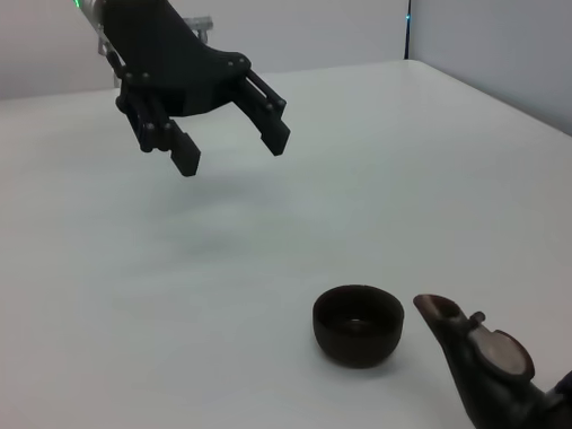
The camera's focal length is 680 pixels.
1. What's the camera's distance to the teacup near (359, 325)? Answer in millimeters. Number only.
409
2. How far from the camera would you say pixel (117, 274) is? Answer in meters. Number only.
0.478
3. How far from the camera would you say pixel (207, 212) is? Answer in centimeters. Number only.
55.9
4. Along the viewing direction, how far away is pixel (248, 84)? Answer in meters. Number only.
0.461
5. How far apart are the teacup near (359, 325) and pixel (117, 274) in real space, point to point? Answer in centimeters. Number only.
17.7
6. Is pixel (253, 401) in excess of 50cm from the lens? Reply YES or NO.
NO
